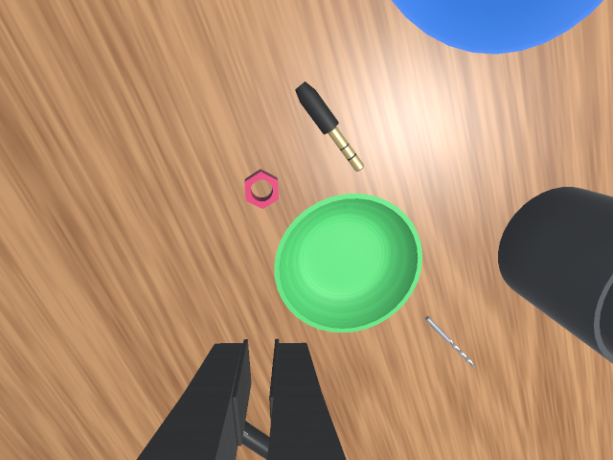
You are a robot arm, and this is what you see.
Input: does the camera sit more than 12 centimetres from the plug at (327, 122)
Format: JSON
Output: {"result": true}
